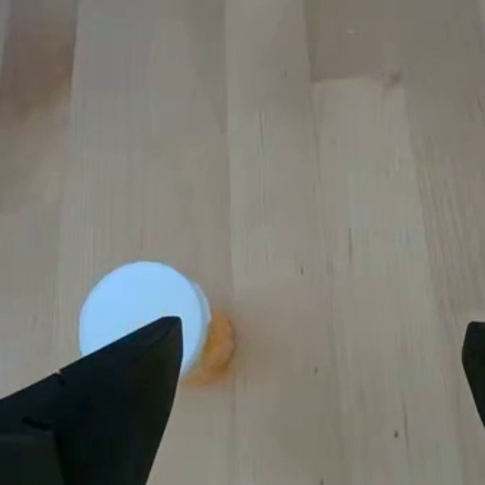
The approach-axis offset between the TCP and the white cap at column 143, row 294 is 2 inches.
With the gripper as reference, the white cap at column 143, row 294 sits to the left.
